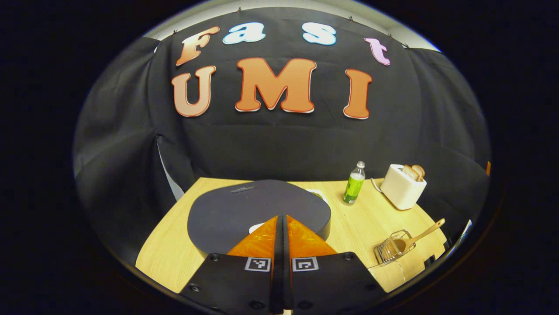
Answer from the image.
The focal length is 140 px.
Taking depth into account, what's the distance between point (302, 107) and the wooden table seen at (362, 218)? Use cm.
58.4
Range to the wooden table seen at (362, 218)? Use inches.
16.6
